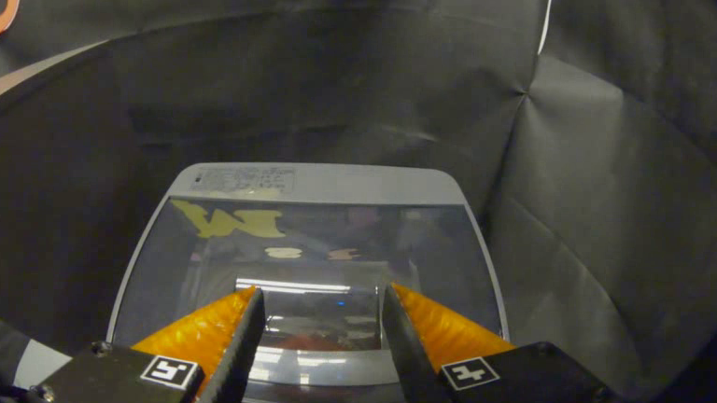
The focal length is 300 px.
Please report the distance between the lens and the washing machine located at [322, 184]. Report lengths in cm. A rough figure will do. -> 31
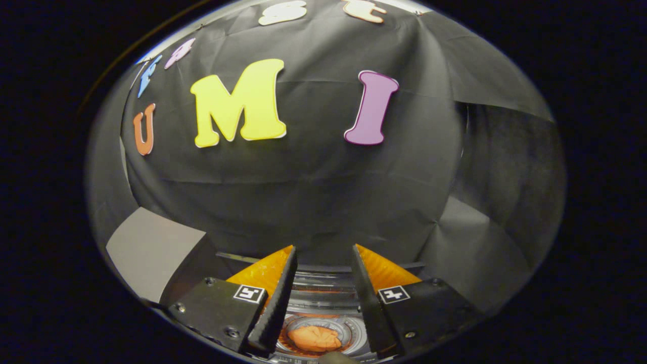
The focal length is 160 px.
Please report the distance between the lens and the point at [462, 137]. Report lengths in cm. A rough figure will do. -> 38
